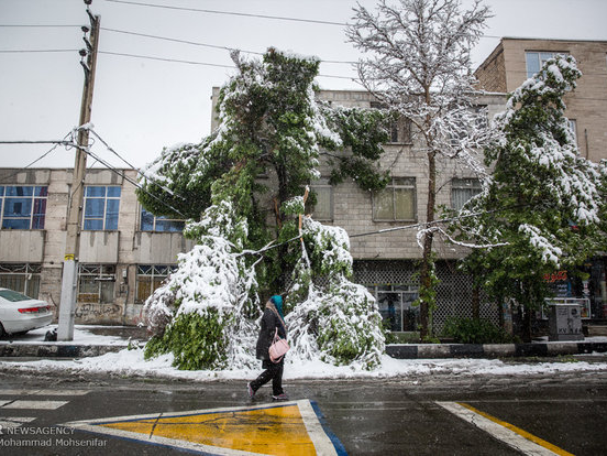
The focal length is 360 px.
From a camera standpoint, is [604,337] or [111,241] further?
[111,241]

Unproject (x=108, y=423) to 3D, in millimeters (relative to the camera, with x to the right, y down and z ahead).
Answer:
(-2389, 2386, 4354)

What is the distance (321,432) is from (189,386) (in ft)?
11.8

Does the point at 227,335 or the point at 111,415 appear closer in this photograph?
the point at 111,415

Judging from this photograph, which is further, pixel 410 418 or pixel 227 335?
pixel 227 335

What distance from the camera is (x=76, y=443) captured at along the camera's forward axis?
3.73 m

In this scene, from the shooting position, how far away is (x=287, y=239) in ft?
34.3

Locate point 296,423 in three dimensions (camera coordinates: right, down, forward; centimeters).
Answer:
(-9, 244, 452)

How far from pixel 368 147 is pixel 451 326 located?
6.87 meters

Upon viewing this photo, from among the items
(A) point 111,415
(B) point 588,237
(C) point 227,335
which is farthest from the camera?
(B) point 588,237

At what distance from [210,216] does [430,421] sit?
7.29 m

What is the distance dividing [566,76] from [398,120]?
5.46 m

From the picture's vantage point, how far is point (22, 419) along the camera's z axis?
14.6ft

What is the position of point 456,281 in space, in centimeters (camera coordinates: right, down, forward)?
(619, 215, 1483)

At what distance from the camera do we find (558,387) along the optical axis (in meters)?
7.08

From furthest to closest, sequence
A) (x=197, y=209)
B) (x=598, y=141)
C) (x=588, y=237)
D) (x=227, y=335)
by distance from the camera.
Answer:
(x=598, y=141), (x=197, y=209), (x=588, y=237), (x=227, y=335)

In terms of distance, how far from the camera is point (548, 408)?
5515 mm

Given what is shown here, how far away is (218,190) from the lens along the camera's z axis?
10.5 m

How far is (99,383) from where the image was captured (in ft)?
22.1

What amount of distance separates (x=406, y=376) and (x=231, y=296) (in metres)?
4.24

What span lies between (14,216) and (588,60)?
29.2m

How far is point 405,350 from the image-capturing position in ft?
32.7

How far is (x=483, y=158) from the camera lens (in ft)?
48.3
